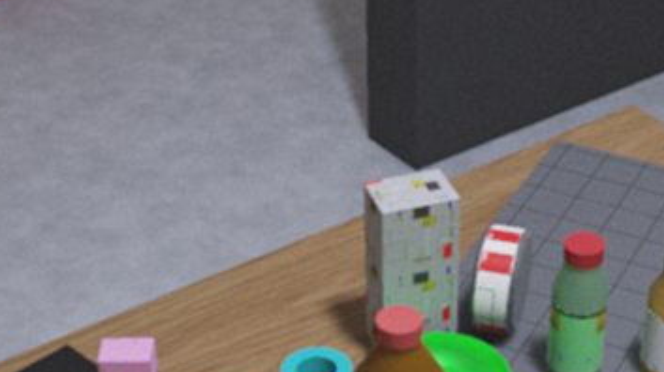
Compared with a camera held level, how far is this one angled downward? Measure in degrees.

about 32°

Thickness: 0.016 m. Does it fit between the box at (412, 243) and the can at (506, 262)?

no

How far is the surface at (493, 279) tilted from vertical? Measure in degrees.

about 35°

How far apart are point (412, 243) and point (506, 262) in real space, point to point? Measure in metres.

about 0.083 m

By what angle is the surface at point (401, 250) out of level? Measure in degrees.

about 90°

